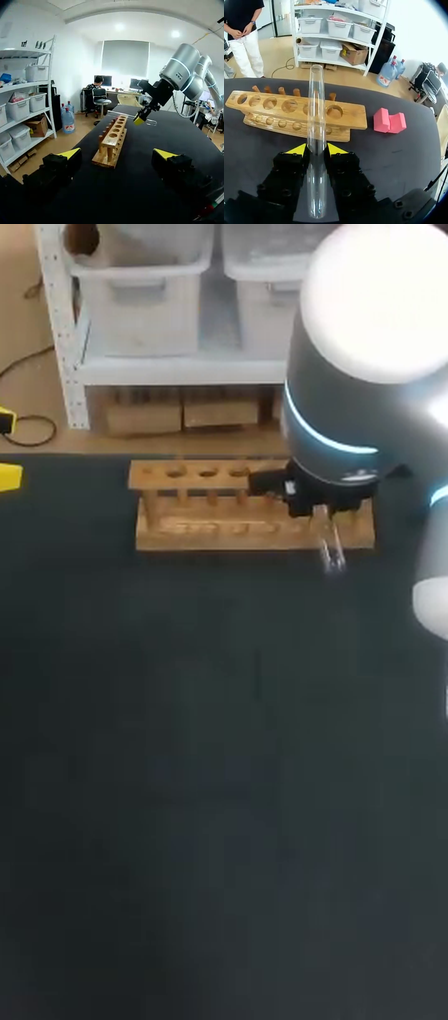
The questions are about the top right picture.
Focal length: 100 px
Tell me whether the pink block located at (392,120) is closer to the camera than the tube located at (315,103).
No
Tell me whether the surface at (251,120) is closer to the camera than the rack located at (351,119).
No
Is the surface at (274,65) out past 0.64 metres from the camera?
Yes
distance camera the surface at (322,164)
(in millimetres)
97
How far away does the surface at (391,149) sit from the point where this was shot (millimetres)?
207
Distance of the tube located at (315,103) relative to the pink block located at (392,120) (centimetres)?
20.4
